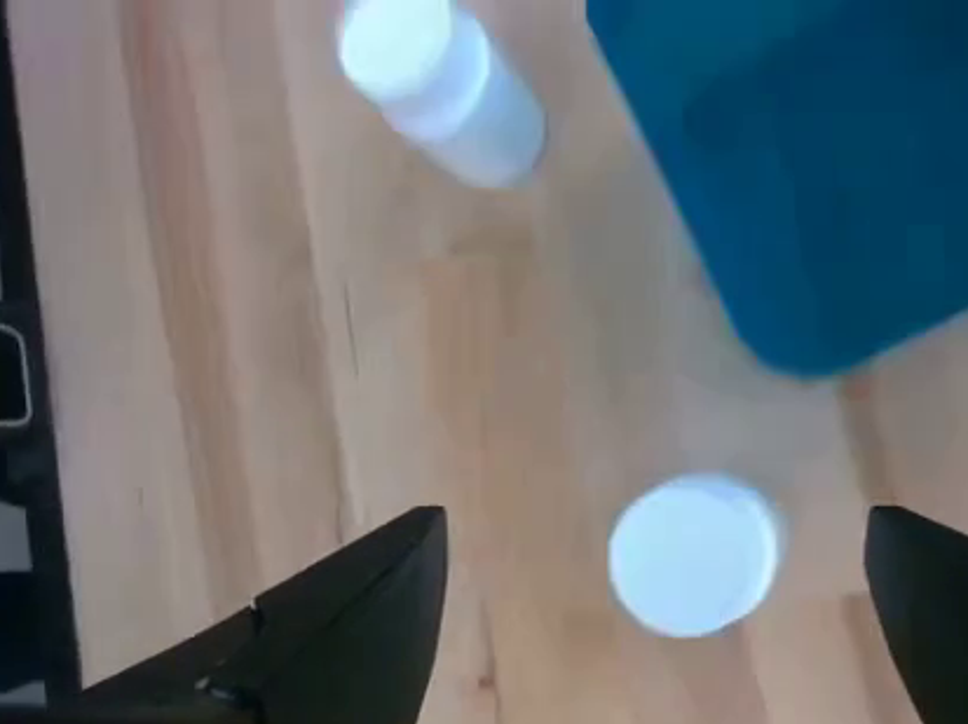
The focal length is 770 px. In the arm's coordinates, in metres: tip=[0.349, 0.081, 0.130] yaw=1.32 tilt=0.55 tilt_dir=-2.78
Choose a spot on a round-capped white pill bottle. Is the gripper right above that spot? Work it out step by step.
Round-capped white pill bottle: pixel (694, 556)
Spot straight below the gripper: (751, 522)
Error right in the picture: about -0.013 m
Error up in the picture: about -0.007 m
Picture right, in the arm's axes = (cos(yaw), sin(yaw)) = (cos(1.32), sin(1.32)) = (0.248, 0.969)
Picture up, in the arm's axes = (-sin(yaw), cos(yaw)) = (-0.969, 0.248)
Move = error right * picture right + error up * picture up = -0.013 * (0.248, 0.969) + (-0.007) * (-0.969, 0.248) = (0.004, -0.014) m
New position = tip + move = (0.349, 0.081) + (0.004, -0.014) = (0.353, 0.067) m
Length of the move = sqrt(0.004^2 + (-0.014)^2) = 0.015 m
Lined up (within 0.02 m)? 0.015 < 0.02, so yes
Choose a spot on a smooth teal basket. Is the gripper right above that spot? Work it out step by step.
Smooth teal basket: pixel (959, 174)
Spot straight below the gripper: (751, 522)
Error right in the picture: about 0.055 m
Error up in the picture: about 0.104 m
Picture right, in the arm's axes = (cos(yaw), sin(yaw)) = (cos(1.32), sin(1.32)) = (0.248, 0.969)
Picture up, in the arm's axes = (-sin(yaw), cos(yaw)) = (-0.969, 0.248)
Move = error right * picture right + error up * picture up = 0.055 * (0.248, 0.969) + 0.104 * (-0.969, 0.248) = (-0.087, 0.079) m
New position = tip + move = (0.349, 0.081) + (-0.087, 0.079) = (0.262, 0.160) m
Length of the move = sqrt((-0.087)^2 + 0.079^2) = 0.118 m
Lined up (within 0.02 m)? 0.118 >= 0.02, so no
